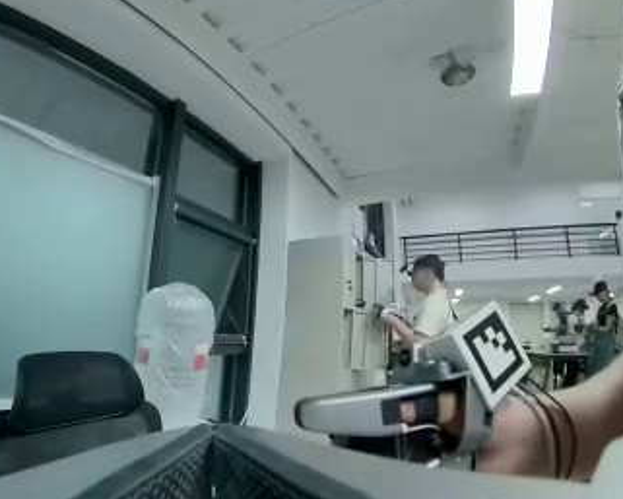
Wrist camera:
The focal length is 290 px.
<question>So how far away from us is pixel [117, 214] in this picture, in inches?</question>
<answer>about 50.9 in</answer>
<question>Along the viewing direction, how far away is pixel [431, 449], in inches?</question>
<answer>about 9.0 in</answer>
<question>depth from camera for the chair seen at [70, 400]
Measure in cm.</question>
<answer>about 44.3 cm</answer>
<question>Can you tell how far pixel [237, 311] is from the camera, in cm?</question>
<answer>about 216.9 cm</answer>
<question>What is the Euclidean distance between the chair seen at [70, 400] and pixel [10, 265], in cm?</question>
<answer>about 79.3 cm</answer>
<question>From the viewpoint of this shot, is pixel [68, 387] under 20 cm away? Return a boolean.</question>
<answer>false</answer>
